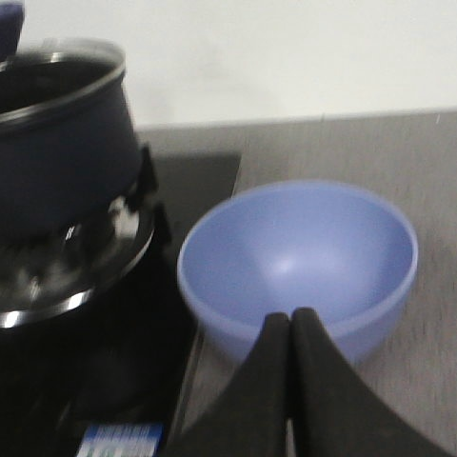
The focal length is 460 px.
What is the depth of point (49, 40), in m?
0.59
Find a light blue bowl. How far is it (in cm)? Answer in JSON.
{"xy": [325, 247], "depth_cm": 37.3}
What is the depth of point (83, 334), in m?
0.34
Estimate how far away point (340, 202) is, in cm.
35.6
